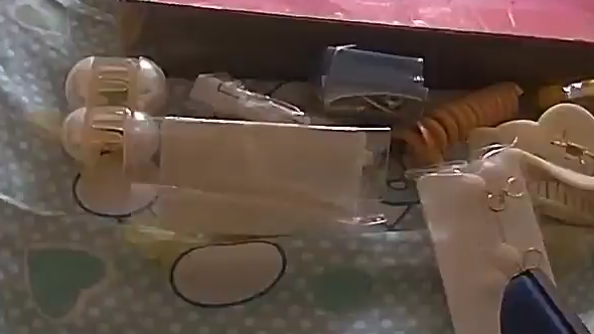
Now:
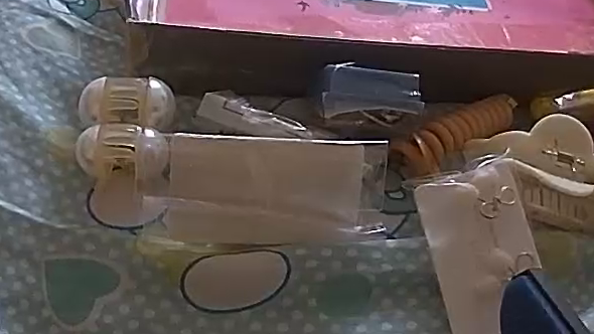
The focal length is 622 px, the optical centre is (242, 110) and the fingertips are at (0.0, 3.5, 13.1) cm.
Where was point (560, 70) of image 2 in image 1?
[566, 58]
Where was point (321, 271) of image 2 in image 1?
[319, 263]
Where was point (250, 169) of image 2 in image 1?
[245, 155]
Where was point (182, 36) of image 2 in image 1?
[176, 15]
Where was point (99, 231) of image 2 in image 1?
[85, 219]
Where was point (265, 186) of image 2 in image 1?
[261, 174]
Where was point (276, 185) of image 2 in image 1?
[273, 173]
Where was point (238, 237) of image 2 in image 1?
[232, 227]
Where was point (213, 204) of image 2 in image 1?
[206, 192]
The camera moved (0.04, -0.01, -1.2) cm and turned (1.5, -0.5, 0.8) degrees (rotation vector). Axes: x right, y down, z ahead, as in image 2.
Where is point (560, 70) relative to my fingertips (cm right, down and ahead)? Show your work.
Match in image 1: (566, 58)
Lens distortion: too large to triangulate
Estimated depth ≈ 27.4 cm
Right of the camera ≈ 15.5 cm
Down from the camera ≈ -1.9 cm
Offset = (right, down, depth) - fingertips = (15.5, -1.9, 27.4) - (0.0, 3.5, 13.1) = (15.5, -5.4, 14.3) cm
Would the fingertips close on that exact spot? no
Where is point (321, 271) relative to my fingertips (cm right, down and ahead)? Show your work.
Match in image 1: (319, 263)
Lens distortion: small
Without the rotation = (319, 263) rotated by (-1.5, 0.5, -0.8) degrees = (327, 279)
Parallax in y = 279 - 271 = 8 px, too small to triangulate
Estimated depth ≈ 21.8 cm
Right of the camera ≈ 2.9 cm
Down from the camera ≈ 5.8 cm
Offset = (right, down, depth) - fingertips = (2.9, 5.8, 21.8) - (0.0, 3.5, 13.1) = (2.9, 2.3, 8.7) cm
Would the fingertips close on that exact spot? no
